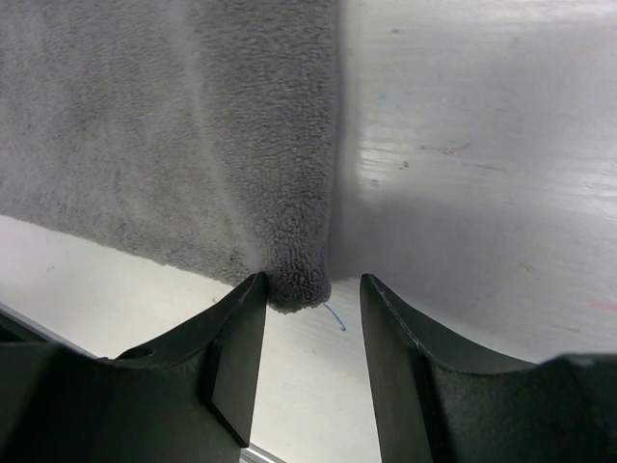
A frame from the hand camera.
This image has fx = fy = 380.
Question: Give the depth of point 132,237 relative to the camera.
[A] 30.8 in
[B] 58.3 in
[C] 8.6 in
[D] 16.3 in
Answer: C

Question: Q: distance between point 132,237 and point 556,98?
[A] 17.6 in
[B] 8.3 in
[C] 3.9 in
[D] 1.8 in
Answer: B

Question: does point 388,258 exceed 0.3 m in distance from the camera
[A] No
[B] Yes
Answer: A

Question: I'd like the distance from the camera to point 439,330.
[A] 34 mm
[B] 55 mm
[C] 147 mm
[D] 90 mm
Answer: D

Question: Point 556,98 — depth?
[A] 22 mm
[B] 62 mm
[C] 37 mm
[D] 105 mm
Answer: D

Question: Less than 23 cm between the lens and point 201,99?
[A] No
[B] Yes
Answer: B

